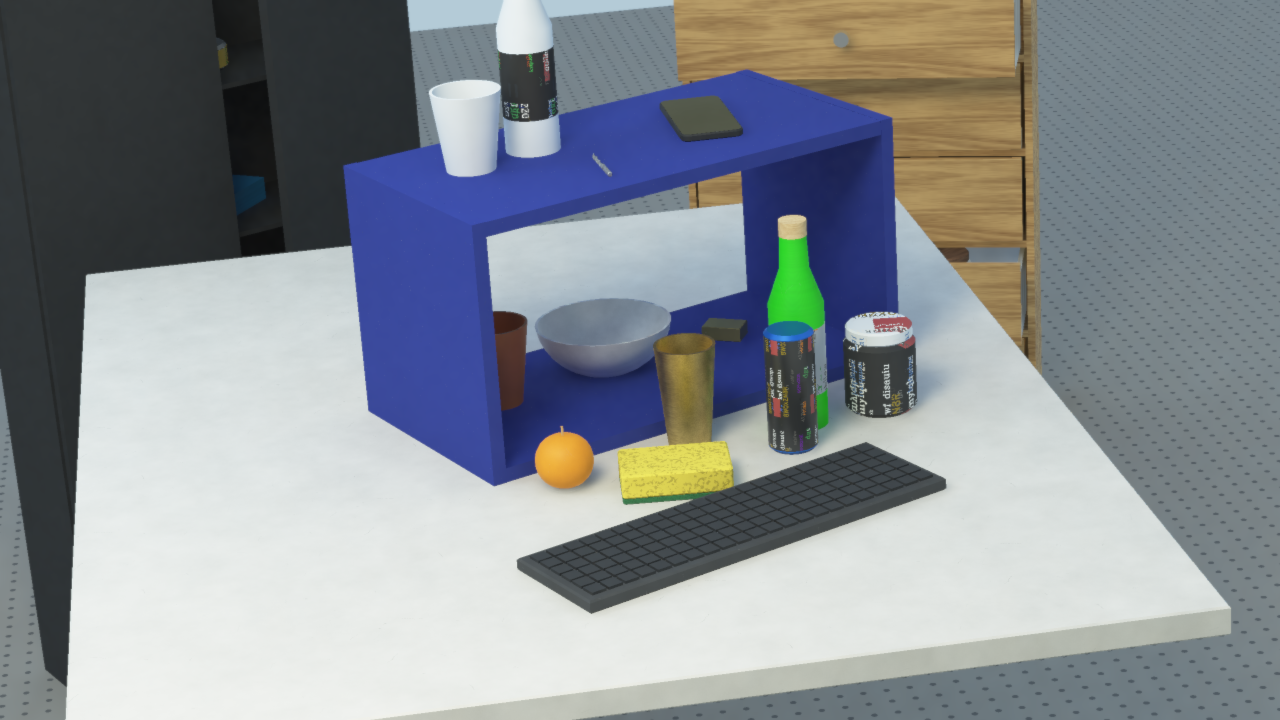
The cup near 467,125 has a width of 0.06 m.
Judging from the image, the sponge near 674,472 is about 0.12 m long.
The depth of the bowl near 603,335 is 3.37 m.
